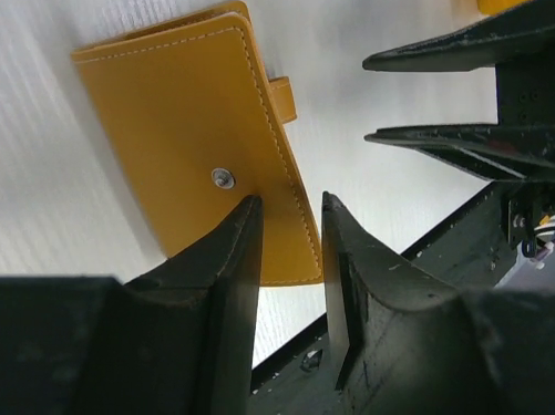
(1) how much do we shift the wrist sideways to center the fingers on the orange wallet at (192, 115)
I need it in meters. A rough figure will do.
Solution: Best guess: 0.03m left.
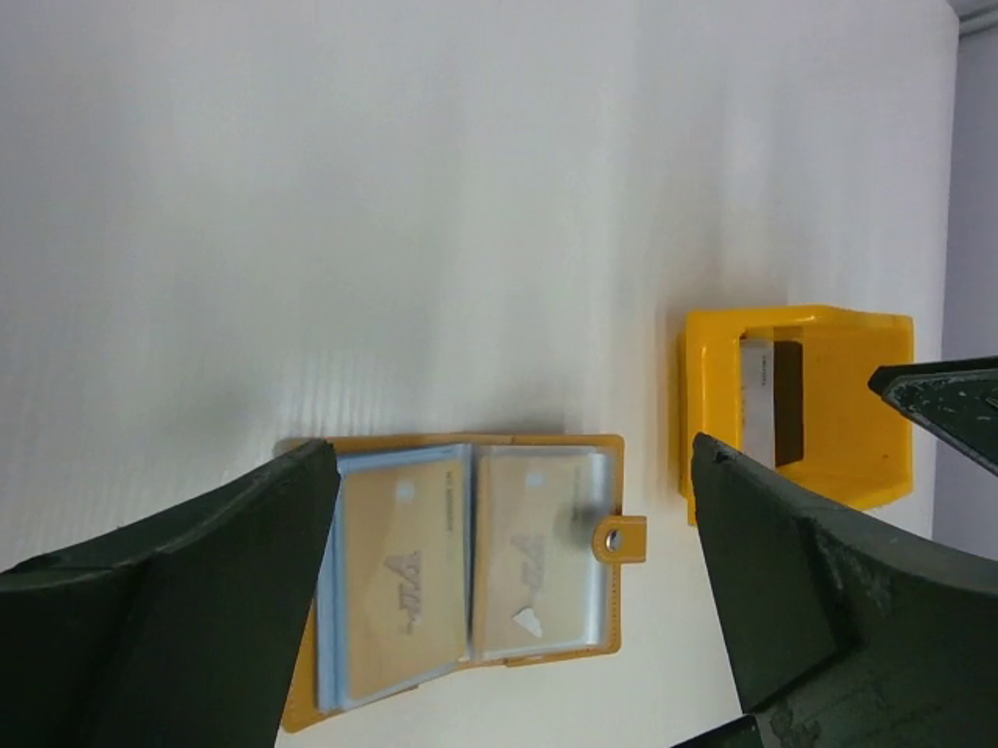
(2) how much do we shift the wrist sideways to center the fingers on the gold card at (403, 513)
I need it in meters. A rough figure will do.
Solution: Best guess: 0.04m left.
